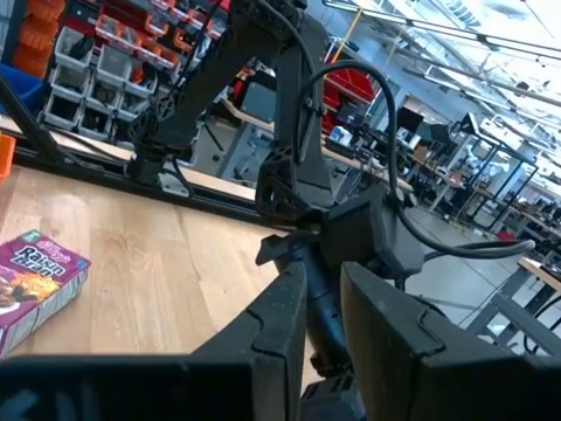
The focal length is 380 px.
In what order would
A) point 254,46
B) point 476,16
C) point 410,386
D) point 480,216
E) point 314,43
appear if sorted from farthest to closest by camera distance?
point 480,216 > point 476,16 > point 254,46 > point 314,43 > point 410,386

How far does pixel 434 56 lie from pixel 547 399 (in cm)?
577.1

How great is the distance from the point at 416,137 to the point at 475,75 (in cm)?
111.6

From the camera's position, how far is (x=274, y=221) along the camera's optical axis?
0.369 meters

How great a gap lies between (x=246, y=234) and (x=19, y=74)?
2.025 metres

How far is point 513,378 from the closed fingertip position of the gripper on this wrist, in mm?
73

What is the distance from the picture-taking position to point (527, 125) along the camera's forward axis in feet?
15.933

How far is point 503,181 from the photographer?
483.8 centimetres

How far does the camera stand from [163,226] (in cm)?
60.9

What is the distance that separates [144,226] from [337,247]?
14.47 inches

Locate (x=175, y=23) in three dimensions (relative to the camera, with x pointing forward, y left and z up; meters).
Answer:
(2.041, 0.565, 1.006)

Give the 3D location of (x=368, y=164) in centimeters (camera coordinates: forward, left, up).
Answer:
(299.5, -69.9, 36.5)

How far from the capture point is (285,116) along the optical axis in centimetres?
38.9

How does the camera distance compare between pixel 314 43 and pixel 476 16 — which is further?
pixel 476 16

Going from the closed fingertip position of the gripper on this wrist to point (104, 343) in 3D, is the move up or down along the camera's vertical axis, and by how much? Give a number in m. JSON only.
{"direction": "down", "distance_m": 0.110}

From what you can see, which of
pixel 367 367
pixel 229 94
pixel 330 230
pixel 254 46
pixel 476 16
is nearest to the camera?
pixel 367 367

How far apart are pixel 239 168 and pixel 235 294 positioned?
10.201ft

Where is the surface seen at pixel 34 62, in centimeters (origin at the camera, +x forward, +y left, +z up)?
(224.5, 146.2, 87.8)

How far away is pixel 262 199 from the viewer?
37.1cm

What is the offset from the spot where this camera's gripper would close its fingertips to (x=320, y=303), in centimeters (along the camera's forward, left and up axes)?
(22.1, -2.4, -6.2)

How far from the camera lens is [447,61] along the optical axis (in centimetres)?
501.3

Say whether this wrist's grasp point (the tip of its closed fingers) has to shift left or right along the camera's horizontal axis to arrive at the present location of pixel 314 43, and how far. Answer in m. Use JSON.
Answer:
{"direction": "right", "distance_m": 0.026}

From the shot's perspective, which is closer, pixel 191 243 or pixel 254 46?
pixel 254 46

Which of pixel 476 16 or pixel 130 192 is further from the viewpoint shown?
pixel 476 16

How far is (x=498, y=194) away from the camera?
4874 millimetres

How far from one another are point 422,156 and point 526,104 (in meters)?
1.451

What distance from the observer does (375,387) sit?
7.6cm
